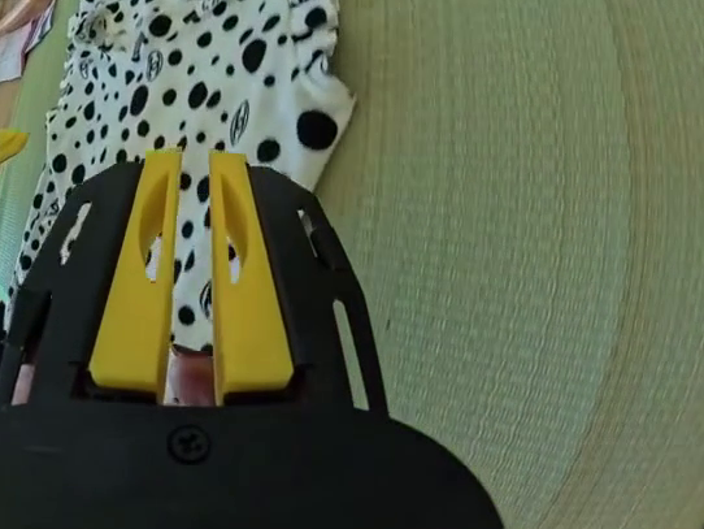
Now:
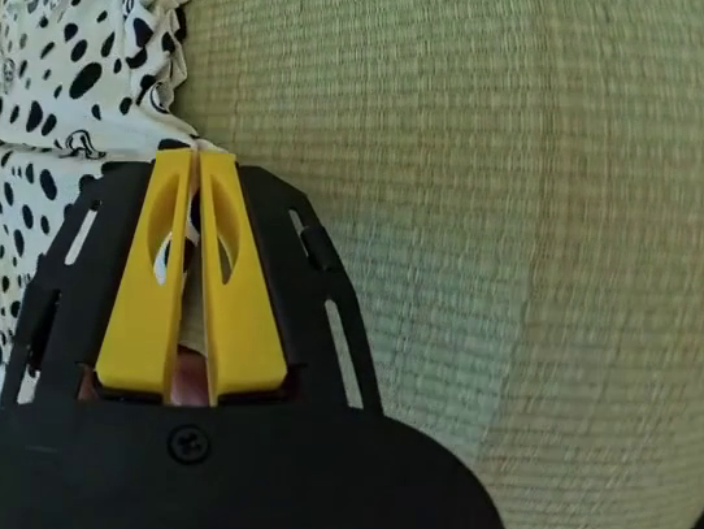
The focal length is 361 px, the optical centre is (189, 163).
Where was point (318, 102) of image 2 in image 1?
[469, 15]
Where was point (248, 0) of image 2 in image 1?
out of view
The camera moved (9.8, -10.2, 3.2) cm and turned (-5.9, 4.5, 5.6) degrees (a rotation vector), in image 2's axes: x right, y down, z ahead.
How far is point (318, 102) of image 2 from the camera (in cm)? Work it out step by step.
Match in image 1: (469, 15)
Lens distortion: too large to triangulate
Depth by eye ~ 14.8 cm
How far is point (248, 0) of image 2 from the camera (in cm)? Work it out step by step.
Match in image 1: out of view, so can't triangulate
Depth by eye ~ 17.5 cm
